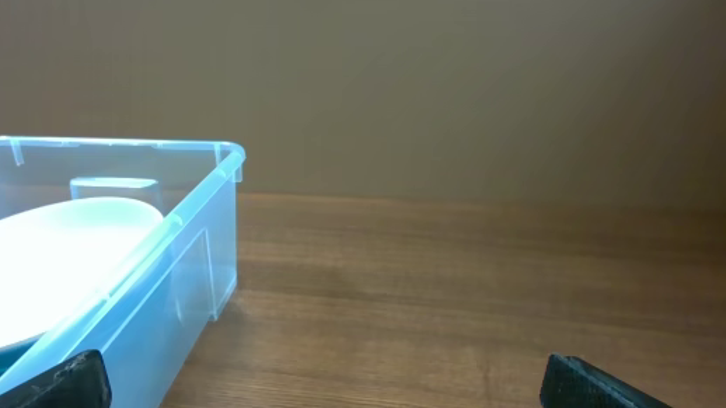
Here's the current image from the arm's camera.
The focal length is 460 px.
The camera sees pixel <210, 75> at a depth of 22.9 inches.
Pixel <192, 96> has a depth from the camera of 23.5 inches.
The depth gap between pixel <345, 358> and the farther pixel <453, 38> is 7.2 inches.
Pixel <698, 377> appears at a camera distance of 13.7 inches.
The picture puts pixel <386, 359> at a depth of 14.0 inches.
Seen from the camera, pixel <251, 110> lies at a depth of 23.6 inches.
